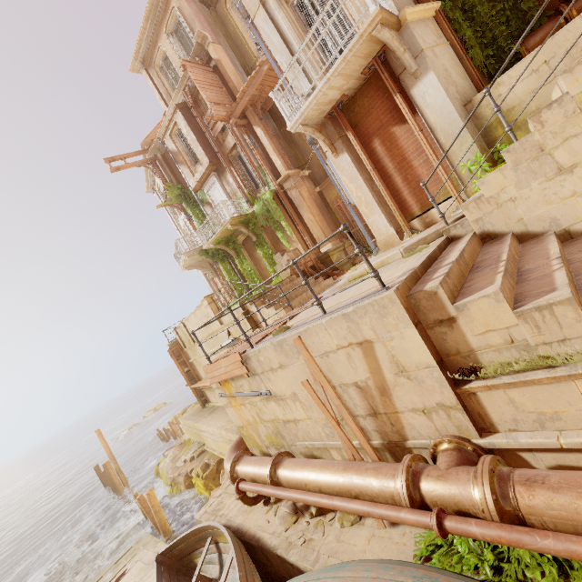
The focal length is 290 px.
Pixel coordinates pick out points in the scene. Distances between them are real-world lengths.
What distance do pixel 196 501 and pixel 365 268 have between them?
15.8 metres

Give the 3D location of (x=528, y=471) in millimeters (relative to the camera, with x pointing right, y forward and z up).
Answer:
(2314, 2832, -1757)

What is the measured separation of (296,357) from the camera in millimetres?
4879

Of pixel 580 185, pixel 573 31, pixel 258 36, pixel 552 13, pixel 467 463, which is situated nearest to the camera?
pixel 467 463

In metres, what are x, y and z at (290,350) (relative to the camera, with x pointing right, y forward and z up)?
(-0.01, 4.91, -1.01)

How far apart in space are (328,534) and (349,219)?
1327cm

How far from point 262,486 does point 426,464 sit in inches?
122

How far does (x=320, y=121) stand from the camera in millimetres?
8703

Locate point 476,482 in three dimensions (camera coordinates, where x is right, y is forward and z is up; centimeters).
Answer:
(193, 303, -199)

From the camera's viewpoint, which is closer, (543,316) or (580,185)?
(543,316)

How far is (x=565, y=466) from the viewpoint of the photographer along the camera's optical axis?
121 inches

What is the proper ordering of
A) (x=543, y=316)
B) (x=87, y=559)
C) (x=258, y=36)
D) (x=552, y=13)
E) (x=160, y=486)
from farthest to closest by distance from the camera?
(x=160, y=486), (x=87, y=559), (x=258, y=36), (x=552, y=13), (x=543, y=316)

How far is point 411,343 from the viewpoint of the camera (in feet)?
11.6

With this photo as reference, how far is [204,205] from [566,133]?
749 inches

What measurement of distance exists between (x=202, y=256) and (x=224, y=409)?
1028 centimetres

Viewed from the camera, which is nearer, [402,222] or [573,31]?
[573,31]

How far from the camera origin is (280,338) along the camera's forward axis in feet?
16.3

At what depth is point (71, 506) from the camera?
30219 millimetres

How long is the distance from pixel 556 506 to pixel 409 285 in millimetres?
2431

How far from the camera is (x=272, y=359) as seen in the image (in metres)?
5.30

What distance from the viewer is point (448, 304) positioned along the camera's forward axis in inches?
130

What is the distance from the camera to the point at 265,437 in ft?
21.2

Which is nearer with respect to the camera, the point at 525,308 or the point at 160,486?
the point at 525,308
